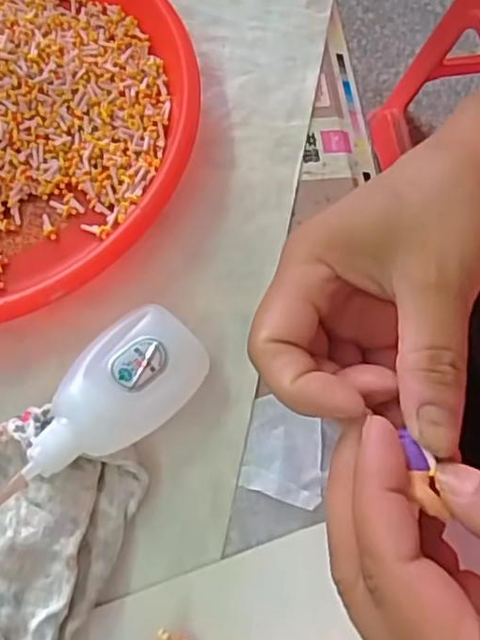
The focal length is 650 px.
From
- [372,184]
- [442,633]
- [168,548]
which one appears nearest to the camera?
[442,633]

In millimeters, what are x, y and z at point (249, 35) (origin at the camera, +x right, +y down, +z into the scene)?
(6, -168, 358)

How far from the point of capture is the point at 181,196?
329 mm

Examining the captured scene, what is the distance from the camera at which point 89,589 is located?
272 mm

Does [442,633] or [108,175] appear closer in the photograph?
[442,633]

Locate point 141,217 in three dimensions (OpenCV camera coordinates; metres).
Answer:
(-0.045, -0.048, 0.291)

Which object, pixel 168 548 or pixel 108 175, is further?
pixel 108 175

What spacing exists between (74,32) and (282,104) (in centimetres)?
12.6

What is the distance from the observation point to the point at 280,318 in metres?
0.240

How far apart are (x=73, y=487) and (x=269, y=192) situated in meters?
0.165

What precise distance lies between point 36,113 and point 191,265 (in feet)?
0.373

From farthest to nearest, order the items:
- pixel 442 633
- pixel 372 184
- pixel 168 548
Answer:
pixel 168 548 → pixel 372 184 → pixel 442 633

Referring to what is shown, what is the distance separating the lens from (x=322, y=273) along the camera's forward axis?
0.242 meters

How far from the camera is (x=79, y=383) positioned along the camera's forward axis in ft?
0.876

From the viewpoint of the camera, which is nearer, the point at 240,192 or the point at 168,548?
the point at 168,548

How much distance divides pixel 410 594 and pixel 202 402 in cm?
12.8

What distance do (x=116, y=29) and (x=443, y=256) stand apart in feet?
0.763

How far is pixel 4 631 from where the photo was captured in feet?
0.853

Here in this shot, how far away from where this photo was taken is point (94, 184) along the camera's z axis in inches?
12.55

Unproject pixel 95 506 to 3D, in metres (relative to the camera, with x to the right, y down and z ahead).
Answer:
(-0.059, 0.073, 0.280)

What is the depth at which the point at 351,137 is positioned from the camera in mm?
347

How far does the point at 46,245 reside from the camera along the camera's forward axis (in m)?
0.315

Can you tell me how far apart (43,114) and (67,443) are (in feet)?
0.545
